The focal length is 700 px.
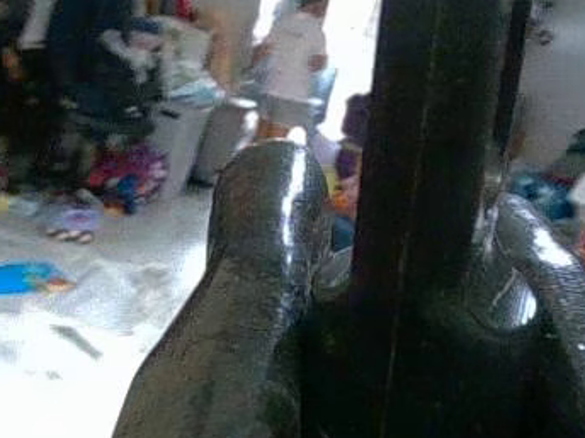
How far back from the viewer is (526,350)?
6.0 cm

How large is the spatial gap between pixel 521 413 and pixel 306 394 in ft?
0.064

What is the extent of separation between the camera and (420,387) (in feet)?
0.196

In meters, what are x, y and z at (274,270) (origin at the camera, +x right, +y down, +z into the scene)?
(-0.002, 0.005, 0.070)

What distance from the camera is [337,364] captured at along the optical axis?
0.063 m

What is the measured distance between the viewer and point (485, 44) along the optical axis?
0.184 feet

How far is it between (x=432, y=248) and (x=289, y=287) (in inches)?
0.67

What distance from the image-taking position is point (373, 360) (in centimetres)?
6.1

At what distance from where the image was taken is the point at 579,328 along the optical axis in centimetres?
6.2

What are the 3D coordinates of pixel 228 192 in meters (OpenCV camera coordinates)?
(-0.008, -0.003, 0.091)

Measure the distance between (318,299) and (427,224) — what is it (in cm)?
1.4

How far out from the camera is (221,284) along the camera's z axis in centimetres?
6.9

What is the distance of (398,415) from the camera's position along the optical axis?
0.199ft

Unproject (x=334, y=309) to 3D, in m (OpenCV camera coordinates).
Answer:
(0.004, 0.008, 0.063)

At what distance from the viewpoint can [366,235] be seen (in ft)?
0.197
